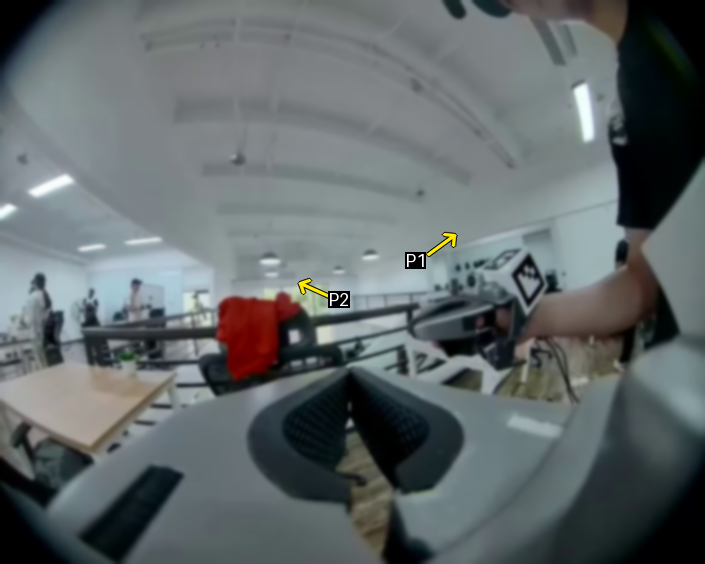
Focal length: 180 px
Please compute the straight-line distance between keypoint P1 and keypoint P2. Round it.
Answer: 5.9 m
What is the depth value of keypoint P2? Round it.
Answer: 7.2 m
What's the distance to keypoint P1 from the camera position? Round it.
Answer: 4.6 m
